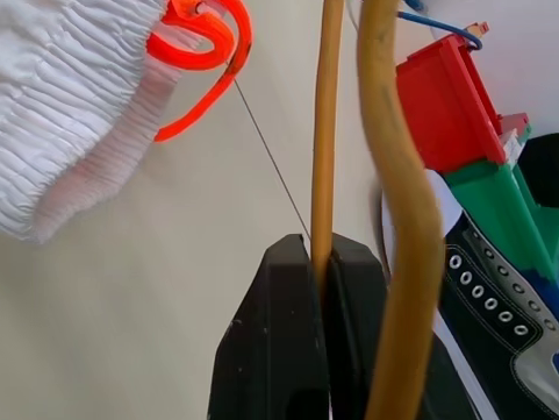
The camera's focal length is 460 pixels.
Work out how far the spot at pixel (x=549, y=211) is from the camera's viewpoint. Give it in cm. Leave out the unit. 55.2
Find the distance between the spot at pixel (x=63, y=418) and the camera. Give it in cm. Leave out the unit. 16.6
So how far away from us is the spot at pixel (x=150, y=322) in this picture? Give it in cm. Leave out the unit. 20.1
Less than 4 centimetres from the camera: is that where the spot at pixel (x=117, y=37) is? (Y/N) N
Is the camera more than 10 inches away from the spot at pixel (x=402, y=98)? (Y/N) Y
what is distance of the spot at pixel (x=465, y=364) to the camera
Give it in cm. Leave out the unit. 37.6
